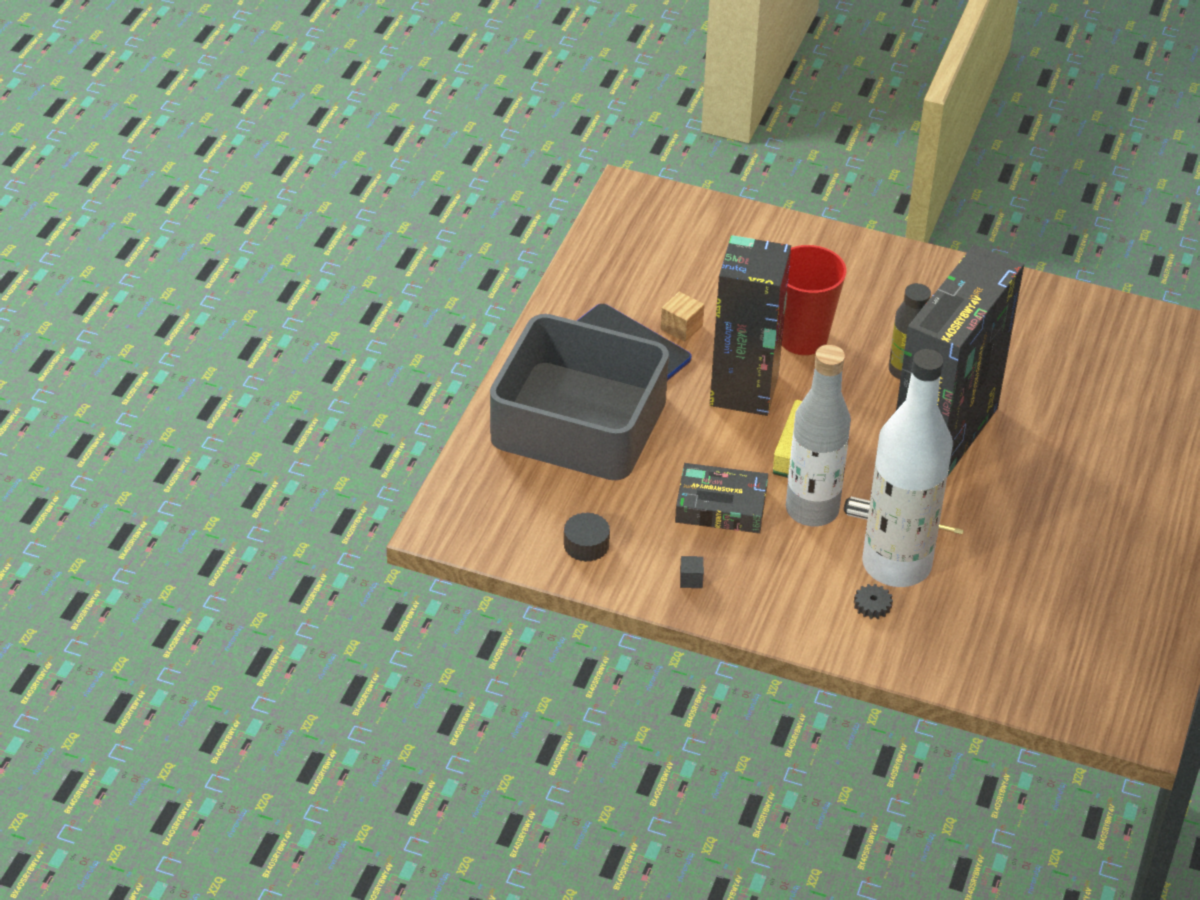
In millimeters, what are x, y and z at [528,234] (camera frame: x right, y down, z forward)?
(-127, -383, 4598)

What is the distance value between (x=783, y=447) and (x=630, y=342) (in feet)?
0.714

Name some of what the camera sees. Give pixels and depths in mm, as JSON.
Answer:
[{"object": "box", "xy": [721, 498], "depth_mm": 2838}, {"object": "gear", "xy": [873, 601], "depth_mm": 2758}]

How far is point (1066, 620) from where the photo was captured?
2761mm

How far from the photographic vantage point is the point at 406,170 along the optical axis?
15.475 feet

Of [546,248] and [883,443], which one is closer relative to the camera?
[883,443]

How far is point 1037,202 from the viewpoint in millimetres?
4692

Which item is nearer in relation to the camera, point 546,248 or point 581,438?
point 581,438

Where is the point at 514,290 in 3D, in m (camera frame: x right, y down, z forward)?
(-0.148, -0.277, 4.491)

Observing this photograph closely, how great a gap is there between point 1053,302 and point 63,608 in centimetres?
165.6

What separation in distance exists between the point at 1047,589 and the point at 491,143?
7.280 ft

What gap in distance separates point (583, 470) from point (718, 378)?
192mm

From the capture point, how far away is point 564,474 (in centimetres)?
289.8

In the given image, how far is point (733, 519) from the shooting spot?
9.286 feet

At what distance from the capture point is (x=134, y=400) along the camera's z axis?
14.035 ft

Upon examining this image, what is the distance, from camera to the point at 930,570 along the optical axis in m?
2.804

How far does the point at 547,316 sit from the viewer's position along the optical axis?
9.752 feet

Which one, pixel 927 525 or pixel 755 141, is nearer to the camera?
pixel 927 525
